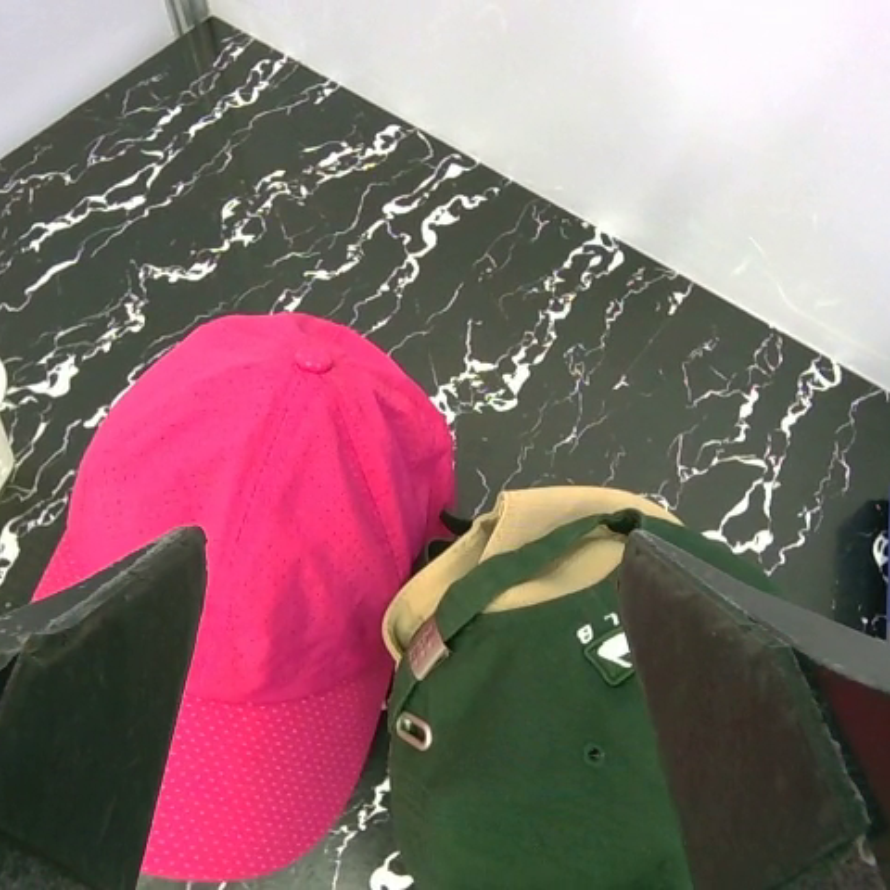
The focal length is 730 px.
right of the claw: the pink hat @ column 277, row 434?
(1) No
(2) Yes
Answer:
(1) No
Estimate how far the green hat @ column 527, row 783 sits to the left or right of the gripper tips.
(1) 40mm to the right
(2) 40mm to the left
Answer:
(1) 40mm to the right
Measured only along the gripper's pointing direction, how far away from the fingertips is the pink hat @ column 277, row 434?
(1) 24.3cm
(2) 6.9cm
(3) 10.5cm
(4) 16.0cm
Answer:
(3) 10.5cm
